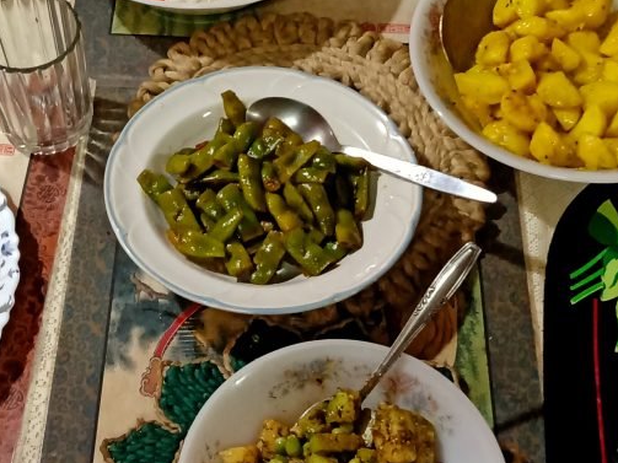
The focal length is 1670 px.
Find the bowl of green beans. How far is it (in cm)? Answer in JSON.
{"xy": [257, 194], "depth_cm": 108.6}
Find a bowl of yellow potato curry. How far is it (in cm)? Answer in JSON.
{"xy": [592, 60], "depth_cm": 114.7}
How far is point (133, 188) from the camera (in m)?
1.094
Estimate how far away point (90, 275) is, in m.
1.109
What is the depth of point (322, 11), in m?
1.249
